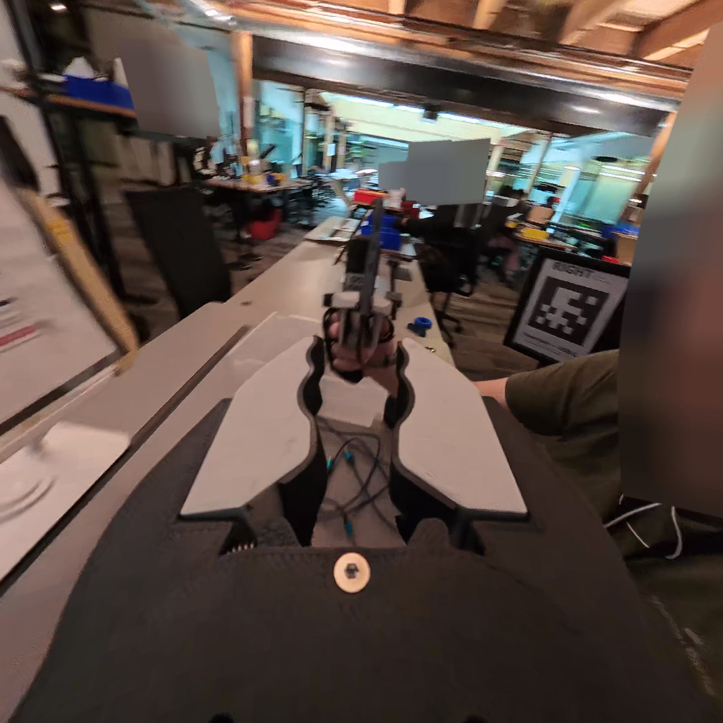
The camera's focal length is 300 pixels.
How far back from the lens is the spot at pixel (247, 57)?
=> 4960 mm
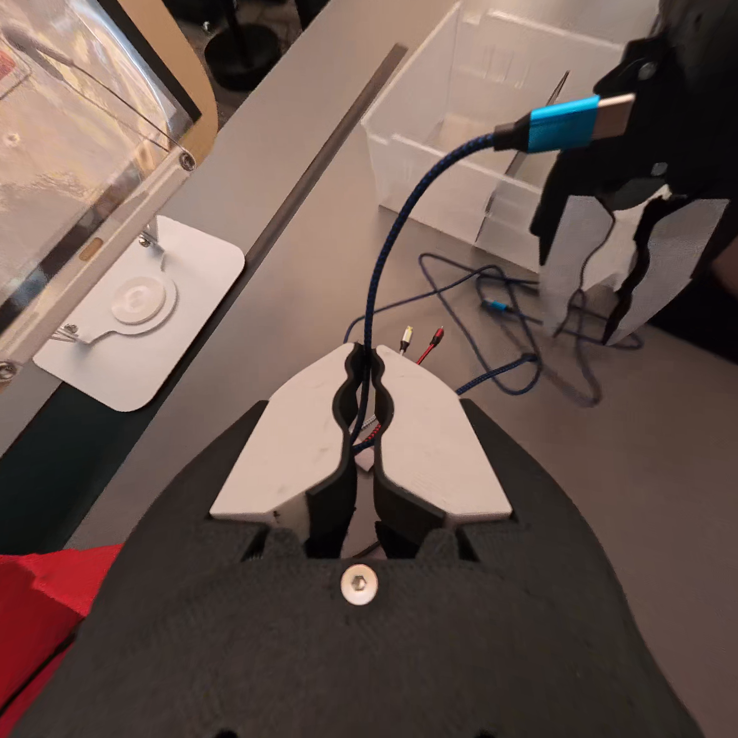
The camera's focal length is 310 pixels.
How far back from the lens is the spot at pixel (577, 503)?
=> 281 mm
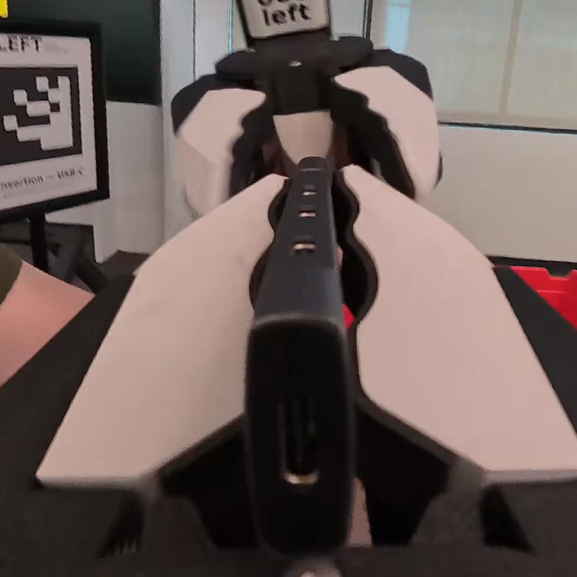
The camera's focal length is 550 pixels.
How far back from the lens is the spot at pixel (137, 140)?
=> 2693 mm
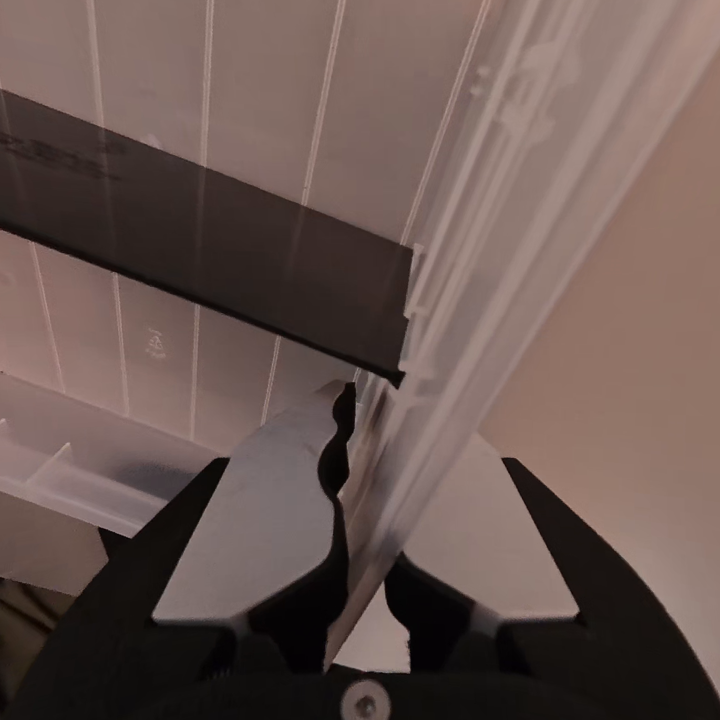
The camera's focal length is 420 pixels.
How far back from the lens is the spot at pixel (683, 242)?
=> 127 mm
